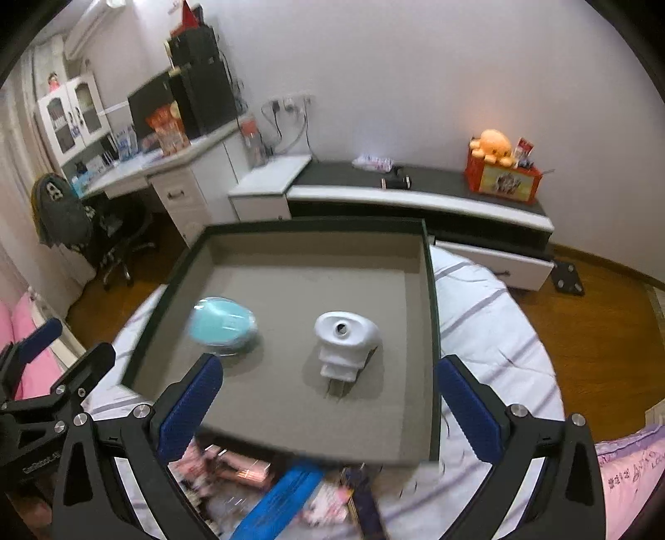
The additional distance from the camera to the point at 400,146, beyond the point at 440,127, is 14.1cm.
Of the two, the point at 320,469 and the point at 449,371, the farther is the point at 320,469.
From the viewpoint of this photo, the point at 508,109 is 72.4cm away.
Out of the point at 381,81 and the point at 220,376, closest to the camera is the point at 220,376.
The straight-line distance between the point at 400,146 and the point at 220,376 is 126.3cm.
The point at 381,81 and the point at 440,127 sit about 34.0cm from each other.
The 3D distance between the point at 508,109 and the point at 320,469 comes to 135.3cm.
